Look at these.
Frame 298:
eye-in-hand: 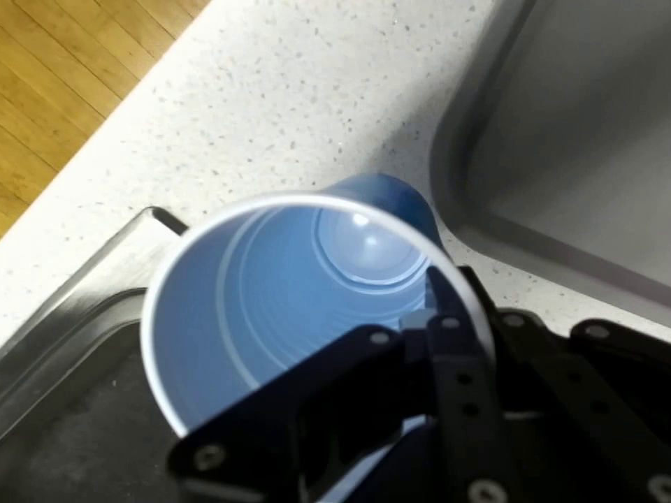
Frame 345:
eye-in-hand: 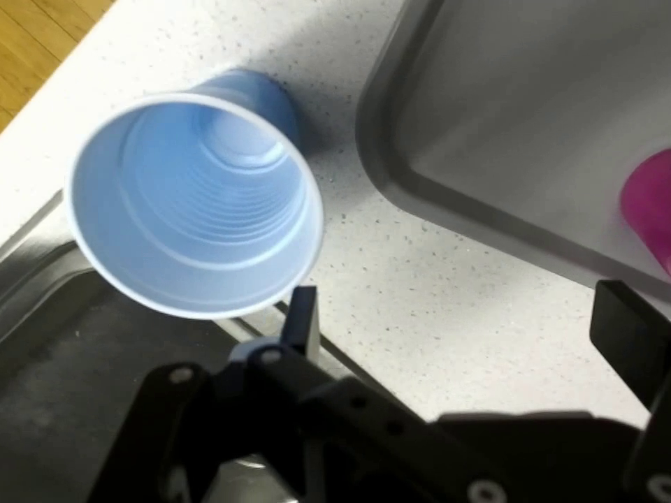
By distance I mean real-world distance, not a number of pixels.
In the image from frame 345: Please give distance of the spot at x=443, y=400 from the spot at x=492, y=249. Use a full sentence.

A string stretched from the spot at x=443, y=400 to the spot at x=492, y=249 would measure 14.0 cm.

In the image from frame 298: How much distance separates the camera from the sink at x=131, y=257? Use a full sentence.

The sink at x=131, y=257 has a depth from the camera of 29.9 cm.

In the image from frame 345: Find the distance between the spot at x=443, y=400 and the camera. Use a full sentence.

As far as I can tell, the spot at x=443, y=400 is 40.3 cm from the camera.

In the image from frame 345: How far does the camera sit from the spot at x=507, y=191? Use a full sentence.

The distance from the camera to the spot at x=507, y=191 is 30.9 cm.

